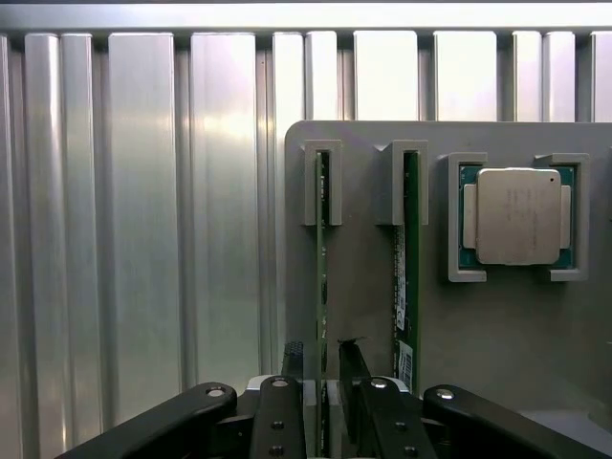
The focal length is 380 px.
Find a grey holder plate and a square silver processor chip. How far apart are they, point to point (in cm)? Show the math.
Grey holder plate: at (363, 286), depth ≈ 17.9 cm
Square silver processor chip: at (516, 215), depth ≈ 16.6 cm
Offset in the image plane ≈ 7.4 cm
Depth offset = 17.9 - 16.6 = 1.3 cm
Total distance = √(offset in the image plane² + depth offset²) = √(7.4² + 1.3²) = 7.5 cm
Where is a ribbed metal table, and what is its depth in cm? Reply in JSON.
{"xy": [144, 239], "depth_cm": 18.3}
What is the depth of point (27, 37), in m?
0.18
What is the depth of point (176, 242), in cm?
18.3
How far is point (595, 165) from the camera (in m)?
0.18
